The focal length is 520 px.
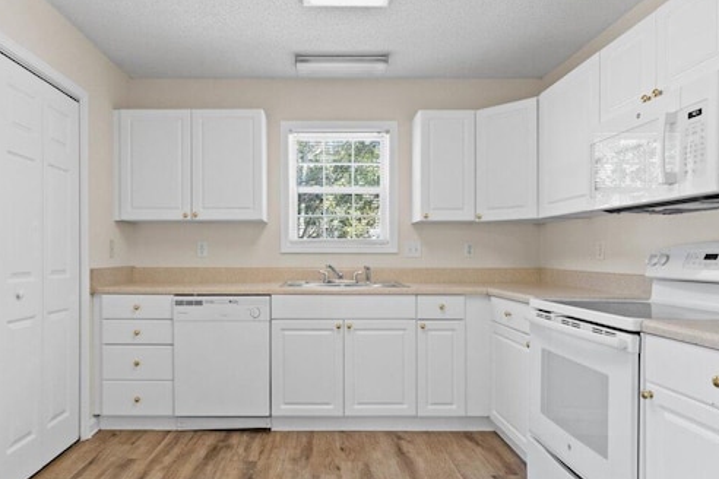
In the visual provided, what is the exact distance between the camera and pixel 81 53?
3112 mm

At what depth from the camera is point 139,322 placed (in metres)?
3.25

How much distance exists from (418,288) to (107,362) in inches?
81.3

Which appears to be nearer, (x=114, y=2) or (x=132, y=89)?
(x=114, y=2)

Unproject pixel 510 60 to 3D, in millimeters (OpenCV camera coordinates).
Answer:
(1054, -1253, 3699)

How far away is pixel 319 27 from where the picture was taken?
10.1ft

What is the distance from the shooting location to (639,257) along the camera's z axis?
9.43ft

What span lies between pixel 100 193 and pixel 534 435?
2.97 metres

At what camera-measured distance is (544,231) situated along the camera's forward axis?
4.05m

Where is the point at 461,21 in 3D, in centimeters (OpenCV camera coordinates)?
(59, -127, 306)

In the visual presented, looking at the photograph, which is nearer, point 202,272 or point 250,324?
point 250,324

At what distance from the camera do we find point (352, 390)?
3.31 metres

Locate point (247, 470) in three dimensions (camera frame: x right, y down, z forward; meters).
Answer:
(-0.59, 1.22, 2.68)

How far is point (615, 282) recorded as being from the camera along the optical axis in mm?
3041

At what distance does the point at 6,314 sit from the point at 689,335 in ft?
8.87

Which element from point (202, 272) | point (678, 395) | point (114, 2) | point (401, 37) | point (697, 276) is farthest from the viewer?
point (202, 272)

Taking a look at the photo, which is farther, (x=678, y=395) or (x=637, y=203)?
(x=637, y=203)

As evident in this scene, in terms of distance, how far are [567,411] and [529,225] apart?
208 cm

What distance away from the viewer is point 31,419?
8.29 feet

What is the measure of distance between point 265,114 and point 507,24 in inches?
69.5

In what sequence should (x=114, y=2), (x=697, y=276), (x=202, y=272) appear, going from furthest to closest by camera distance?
(x=202, y=272) > (x=114, y=2) > (x=697, y=276)

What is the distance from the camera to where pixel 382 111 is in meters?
4.03

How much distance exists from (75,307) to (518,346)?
103 inches
